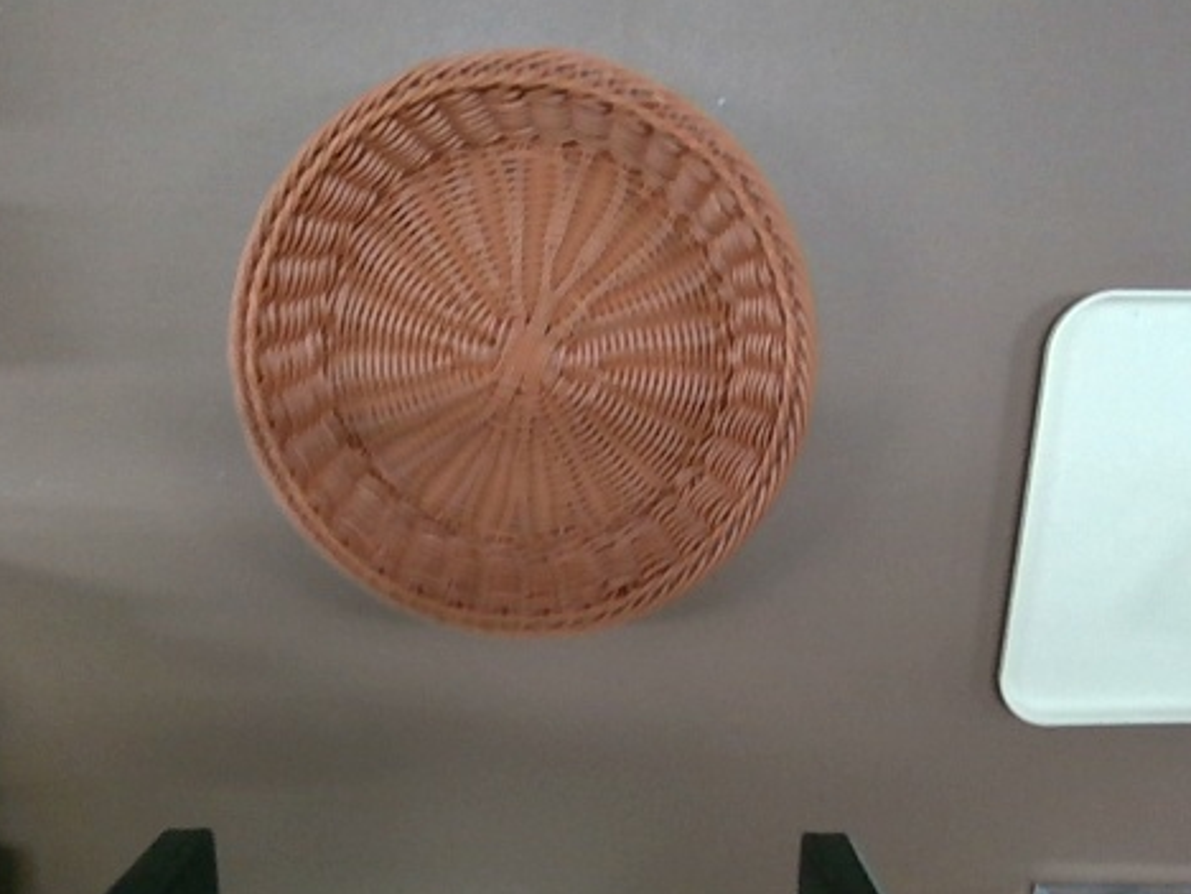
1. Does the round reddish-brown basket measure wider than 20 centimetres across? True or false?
true
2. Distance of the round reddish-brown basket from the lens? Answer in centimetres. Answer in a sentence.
The z-distance from the camera to the round reddish-brown basket is 53.1 centimetres.
